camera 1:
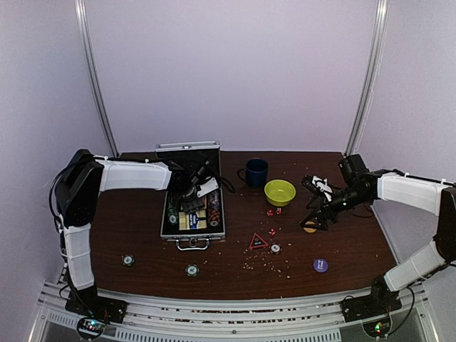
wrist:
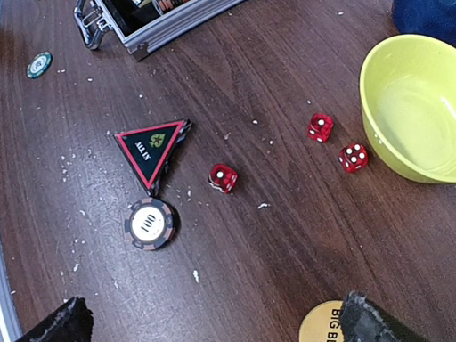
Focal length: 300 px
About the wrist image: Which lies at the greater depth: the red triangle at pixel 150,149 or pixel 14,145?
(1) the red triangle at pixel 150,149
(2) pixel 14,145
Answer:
(2) pixel 14,145
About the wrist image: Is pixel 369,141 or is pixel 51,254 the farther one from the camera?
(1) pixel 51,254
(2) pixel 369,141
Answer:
(1) pixel 51,254
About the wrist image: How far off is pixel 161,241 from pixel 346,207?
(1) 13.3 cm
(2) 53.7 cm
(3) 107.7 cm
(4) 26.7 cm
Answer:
(1) 13.3 cm
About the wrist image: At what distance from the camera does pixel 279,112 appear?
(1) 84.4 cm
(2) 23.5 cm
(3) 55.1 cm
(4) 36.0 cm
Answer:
(2) 23.5 cm
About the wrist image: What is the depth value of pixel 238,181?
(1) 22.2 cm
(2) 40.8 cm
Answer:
(1) 22.2 cm
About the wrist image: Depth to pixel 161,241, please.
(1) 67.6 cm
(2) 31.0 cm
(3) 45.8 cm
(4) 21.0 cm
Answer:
(4) 21.0 cm
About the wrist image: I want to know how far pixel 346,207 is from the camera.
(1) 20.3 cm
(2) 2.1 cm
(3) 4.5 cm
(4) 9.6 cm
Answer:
(1) 20.3 cm
